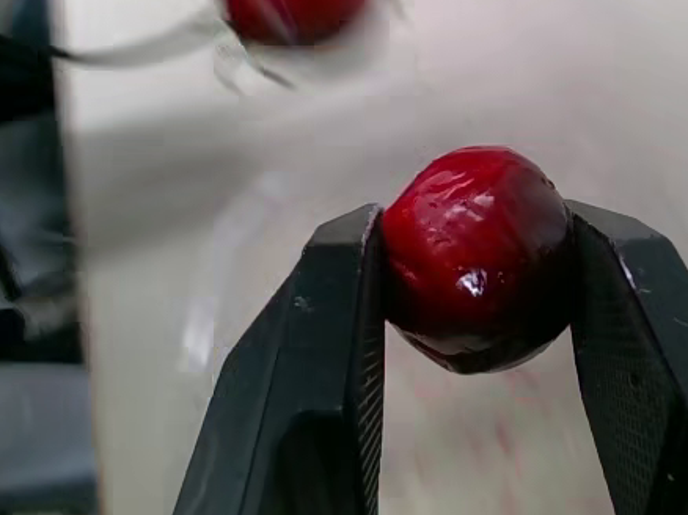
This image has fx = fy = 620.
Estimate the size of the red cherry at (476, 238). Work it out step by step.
True size ≈ 3.2 cm
Opposite edges: (473, 148), (482, 370)
Size in pixels = sqrt((482 - 473)^2 + (370 - 148)^2) = 222 px
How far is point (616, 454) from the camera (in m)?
0.07
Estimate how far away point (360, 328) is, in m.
0.07
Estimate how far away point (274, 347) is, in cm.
6.4
